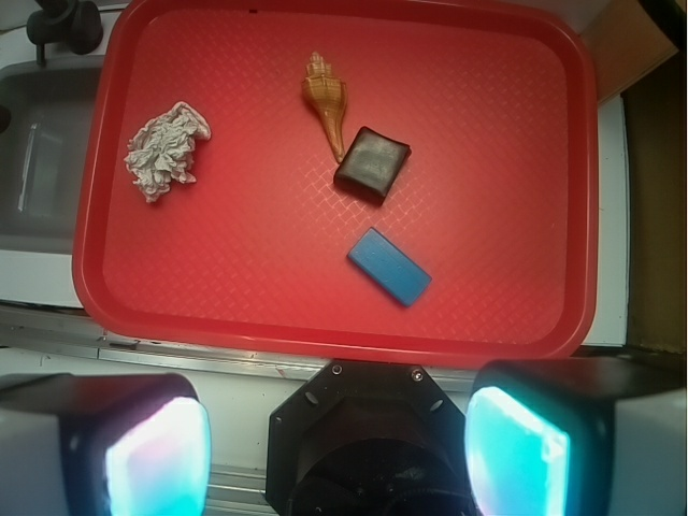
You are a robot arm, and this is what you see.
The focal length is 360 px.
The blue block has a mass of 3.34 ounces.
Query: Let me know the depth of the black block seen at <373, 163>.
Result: The depth of the black block seen at <373, 163> is 10.9 inches.
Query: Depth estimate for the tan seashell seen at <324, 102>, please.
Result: In camera coordinates, the tan seashell seen at <324, 102> has a depth of 11.2 inches.
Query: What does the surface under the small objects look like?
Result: It is a red plastic surface with a raised rim and a fine textured pattern.
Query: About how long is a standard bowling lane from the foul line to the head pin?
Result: About 60 feet
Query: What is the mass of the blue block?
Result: The blue block has a mass of 3.34 ounces.
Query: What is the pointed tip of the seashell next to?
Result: The tip of the seashell is next to the dark brown squarish object.
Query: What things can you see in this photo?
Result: There is a crumpled whitish wad, a tan seashell, a dark squarish object, a blue block, a red tray and part of a grey sink.
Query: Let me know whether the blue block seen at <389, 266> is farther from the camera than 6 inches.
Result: Yes
